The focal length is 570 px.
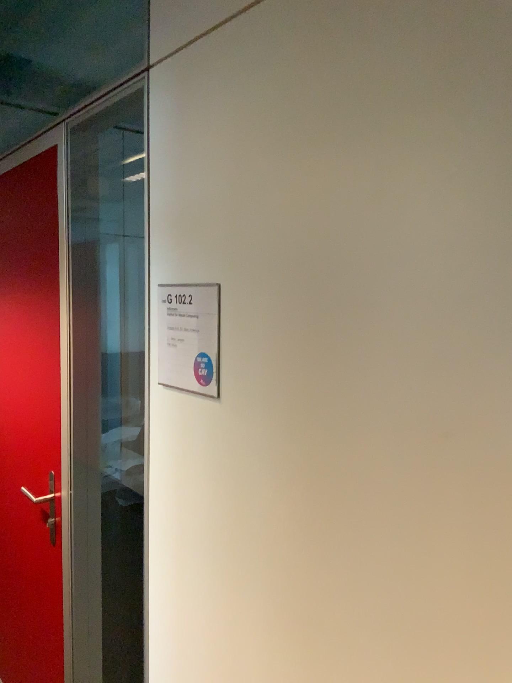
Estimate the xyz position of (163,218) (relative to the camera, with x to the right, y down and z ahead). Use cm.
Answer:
(-19, -24, 117)

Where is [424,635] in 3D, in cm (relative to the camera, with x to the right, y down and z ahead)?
(21, 38, 71)

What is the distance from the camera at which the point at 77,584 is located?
5.50ft

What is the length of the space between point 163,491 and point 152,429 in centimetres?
13

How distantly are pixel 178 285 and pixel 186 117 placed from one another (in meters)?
0.33

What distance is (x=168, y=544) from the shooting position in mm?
1207

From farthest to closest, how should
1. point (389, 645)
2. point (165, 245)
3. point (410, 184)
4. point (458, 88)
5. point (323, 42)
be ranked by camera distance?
1. point (165, 245)
2. point (323, 42)
3. point (389, 645)
4. point (410, 184)
5. point (458, 88)

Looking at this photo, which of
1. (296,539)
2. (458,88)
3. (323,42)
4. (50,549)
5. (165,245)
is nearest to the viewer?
(458,88)

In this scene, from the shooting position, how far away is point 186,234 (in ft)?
3.64

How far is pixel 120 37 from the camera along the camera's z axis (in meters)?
3.09

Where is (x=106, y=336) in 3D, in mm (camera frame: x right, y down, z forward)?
(-439, 6, 1682)

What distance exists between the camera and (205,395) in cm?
108

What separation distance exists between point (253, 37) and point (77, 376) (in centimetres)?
106

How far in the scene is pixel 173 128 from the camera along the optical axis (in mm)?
1143

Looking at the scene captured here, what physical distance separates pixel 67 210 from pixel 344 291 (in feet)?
3.57

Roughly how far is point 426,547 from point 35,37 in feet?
10.7

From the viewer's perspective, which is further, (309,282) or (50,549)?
(50,549)

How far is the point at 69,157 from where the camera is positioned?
1631 millimetres

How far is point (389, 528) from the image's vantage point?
75 centimetres

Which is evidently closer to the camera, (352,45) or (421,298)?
(421,298)

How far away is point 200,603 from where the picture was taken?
1124mm

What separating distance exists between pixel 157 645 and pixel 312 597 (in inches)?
22.6

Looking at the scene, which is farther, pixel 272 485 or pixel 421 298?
pixel 272 485
